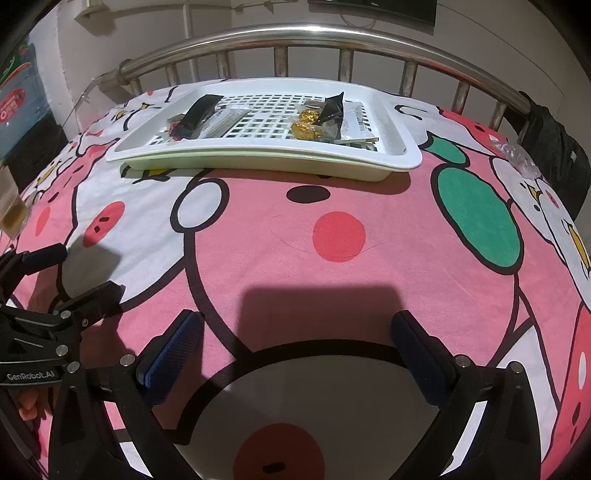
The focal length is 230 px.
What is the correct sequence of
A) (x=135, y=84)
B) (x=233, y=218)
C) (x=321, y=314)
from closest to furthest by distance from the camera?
(x=321, y=314), (x=233, y=218), (x=135, y=84)

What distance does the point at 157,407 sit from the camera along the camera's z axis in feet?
0.264

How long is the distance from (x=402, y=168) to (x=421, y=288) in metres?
0.082

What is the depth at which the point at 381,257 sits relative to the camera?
13.6cm

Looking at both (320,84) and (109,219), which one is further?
(320,84)

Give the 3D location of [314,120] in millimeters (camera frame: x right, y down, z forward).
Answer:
(21, -124, 199)

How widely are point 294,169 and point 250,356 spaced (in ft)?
0.463

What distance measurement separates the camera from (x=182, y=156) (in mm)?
159

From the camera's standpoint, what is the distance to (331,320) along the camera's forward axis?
11.3 centimetres

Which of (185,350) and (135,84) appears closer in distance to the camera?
(185,350)

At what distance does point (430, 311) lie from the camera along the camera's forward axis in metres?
0.113

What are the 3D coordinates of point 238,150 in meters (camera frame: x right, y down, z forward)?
(-0.040, -0.069, 0.150)

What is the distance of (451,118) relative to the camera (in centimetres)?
31.3

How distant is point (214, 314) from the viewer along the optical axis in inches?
4.51

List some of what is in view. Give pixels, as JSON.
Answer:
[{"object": "crumpled clear wrapper", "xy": [517, 155]}]

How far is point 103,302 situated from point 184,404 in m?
0.078

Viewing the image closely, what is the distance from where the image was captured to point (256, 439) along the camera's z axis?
7.6 cm

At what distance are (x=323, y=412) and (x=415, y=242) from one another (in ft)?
0.399
